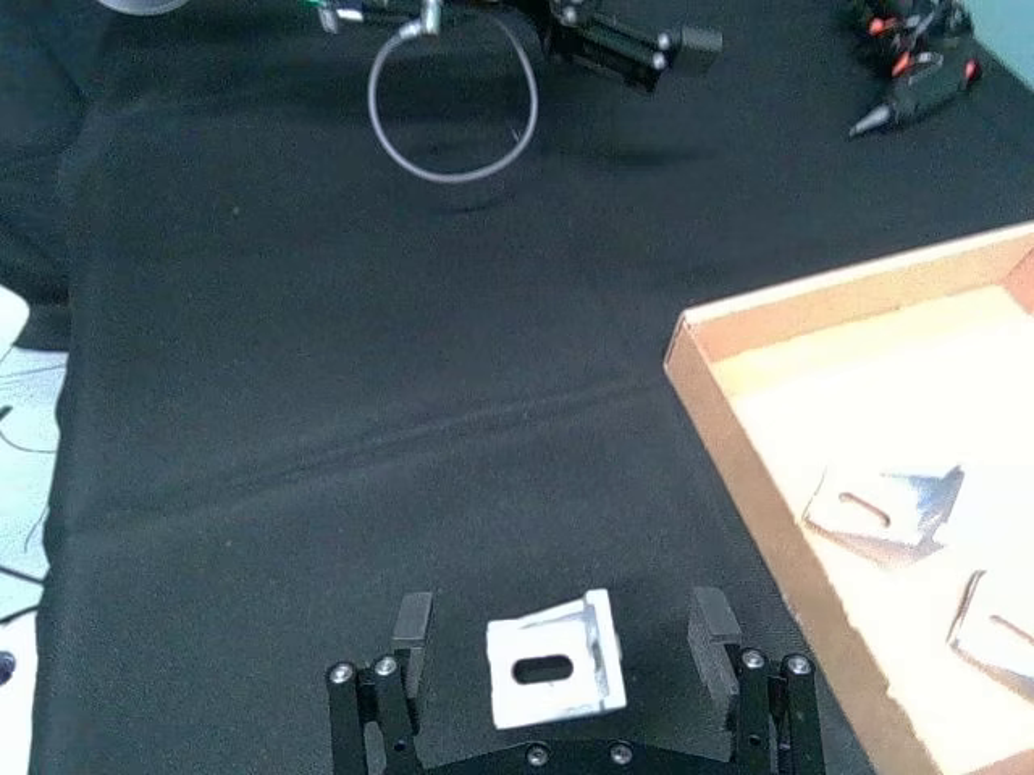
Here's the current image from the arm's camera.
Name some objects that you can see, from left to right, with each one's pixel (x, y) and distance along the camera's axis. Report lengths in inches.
silver metal bracket: [561, 662], 9.1 in
silver metal bracket: [886, 515], 10.2 in
cardboard box: [928, 352], 12.2 in
silver metal bracket: [992, 630], 9.5 in

